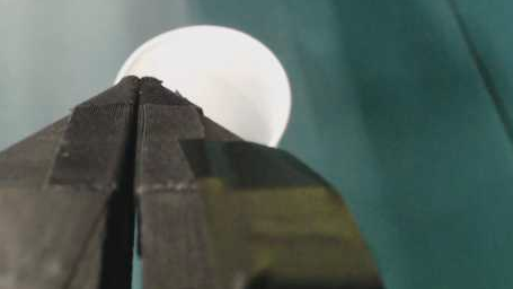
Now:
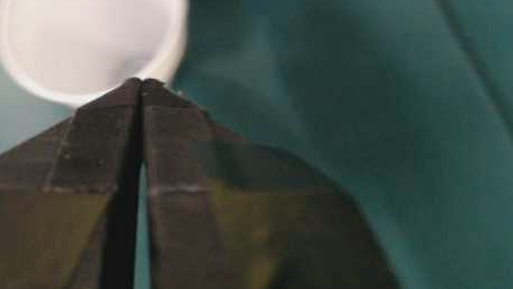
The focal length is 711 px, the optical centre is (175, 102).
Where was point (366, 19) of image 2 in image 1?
[448, 161]
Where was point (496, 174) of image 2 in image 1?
out of view
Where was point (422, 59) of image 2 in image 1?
[497, 209]
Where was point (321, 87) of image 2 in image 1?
[396, 216]
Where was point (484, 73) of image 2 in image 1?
out of view
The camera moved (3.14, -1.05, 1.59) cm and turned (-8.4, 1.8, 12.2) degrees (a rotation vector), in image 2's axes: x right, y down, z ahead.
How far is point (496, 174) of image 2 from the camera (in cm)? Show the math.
In image 1: out of view, so can't triangulate
Depth ~ 29.4 cm
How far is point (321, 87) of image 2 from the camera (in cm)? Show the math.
In image 1: (396, 216)
Lens distortion: small
Without the rotation = (396, 216) rotated by (8.4, -1.8, -12.2) degrees = (378, 65)
Parallax in x = 378 - 321 = 57 px
Pixels from centre = 378 - 175 = 203 px
Depth = (focal length * move right - pixels from centre * move ahead) / parallax = (711 * 3.14 - 203 * 1.59) / 57 = (2232.54 - 322.77) / 57 = 1909.77 / 57 = 33.5 cm
